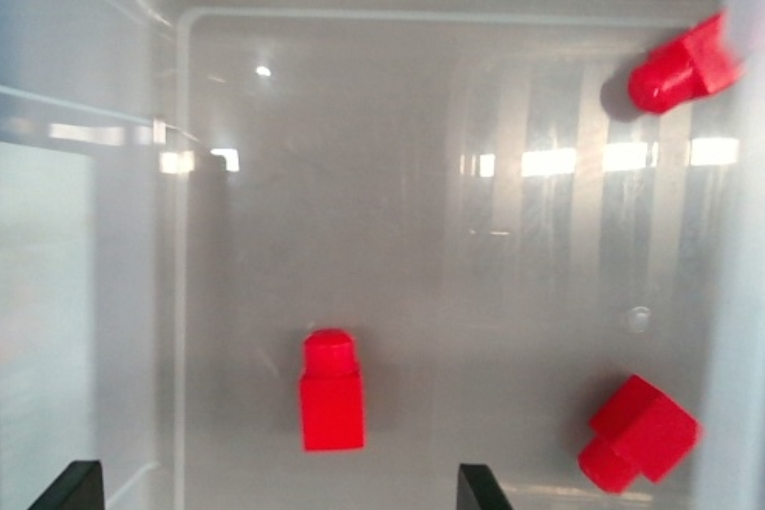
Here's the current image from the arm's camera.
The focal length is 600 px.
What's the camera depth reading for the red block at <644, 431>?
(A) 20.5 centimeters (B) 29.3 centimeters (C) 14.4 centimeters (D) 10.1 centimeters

B

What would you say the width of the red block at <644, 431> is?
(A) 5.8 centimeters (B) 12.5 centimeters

A

